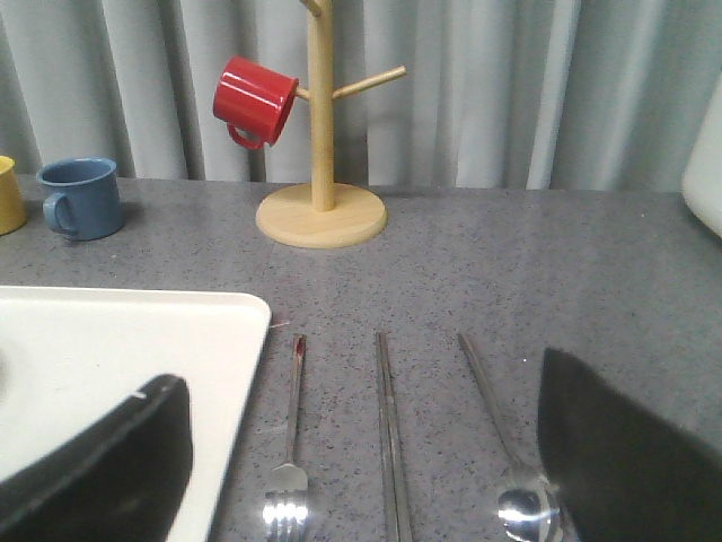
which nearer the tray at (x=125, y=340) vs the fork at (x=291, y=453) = the fork
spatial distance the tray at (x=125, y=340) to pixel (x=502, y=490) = 30cm
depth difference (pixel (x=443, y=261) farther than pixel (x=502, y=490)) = 23cm
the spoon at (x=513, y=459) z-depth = 35cm
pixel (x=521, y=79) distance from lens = 67cm
